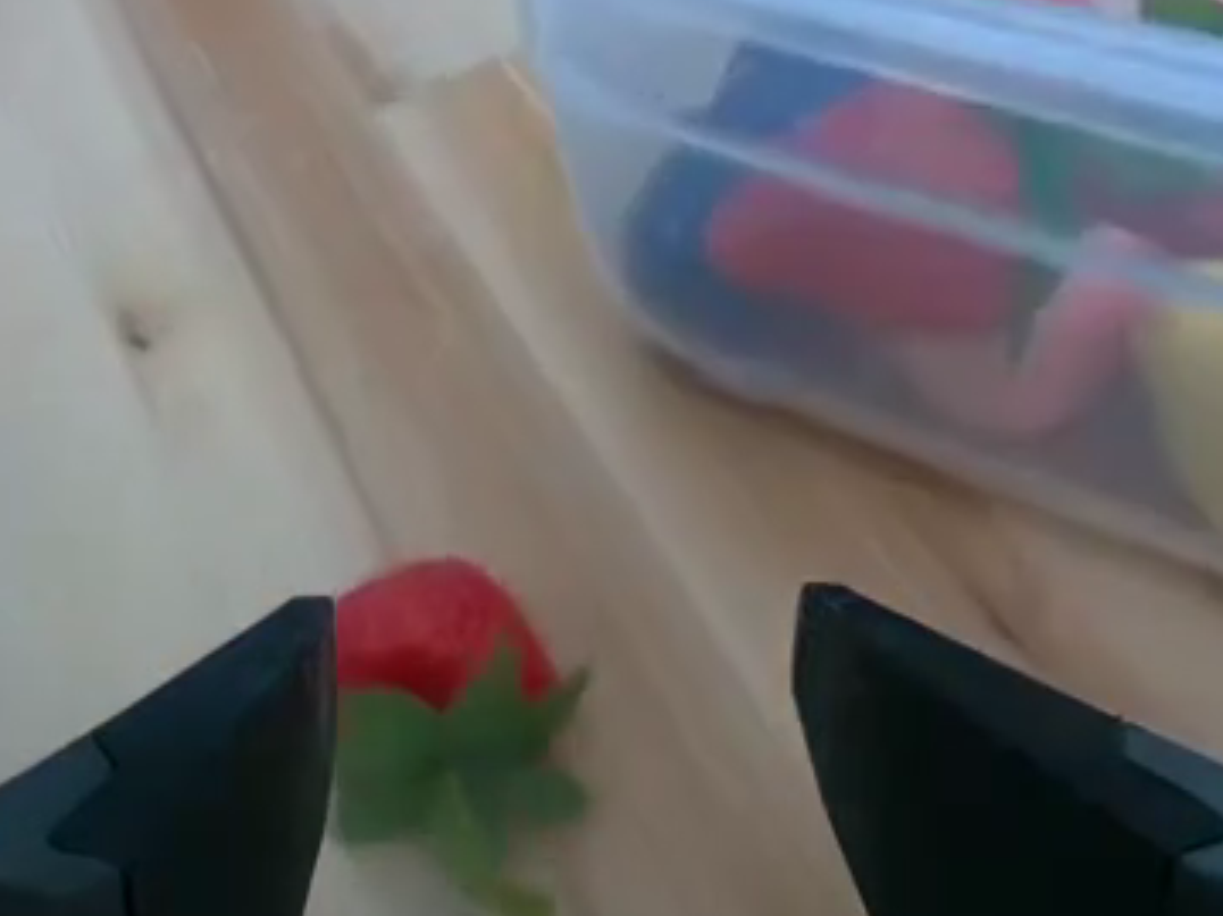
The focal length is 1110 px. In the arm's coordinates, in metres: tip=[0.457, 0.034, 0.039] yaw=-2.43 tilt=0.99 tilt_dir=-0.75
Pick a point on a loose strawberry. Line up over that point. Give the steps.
Loose strawberry: pixel (437, 658)
Spot straight below the gripper: (576, 713)
Error right in the picture ≈ -0.014 m
Error up in the picture ≈ 0.003 m
Picture right, in the arm's axes = (cos(yaw), sin(yaw)) = (cos(-2.43), sin(-2.43)) = (-0.757, -0.653)
Picture up, in the arm's axes = (-sin(yaw), cos(yaw)) = (0.653, -0.757)
Move = error right · picture right + error up · picture up = -0.014 · (-0.757, -0.653) + 0.003 · (0.653, -0.757) = (0.013, 0.007) m
Goal = tip + move = (0.457, 0.034) + (0.013, 0.007) = (0.470, 0.041) m
Length of the move = √(0.013² + 0.007²) = 0.015 m
Already lined up (within 0.02 m)? 0.015 < 0.02, so yes
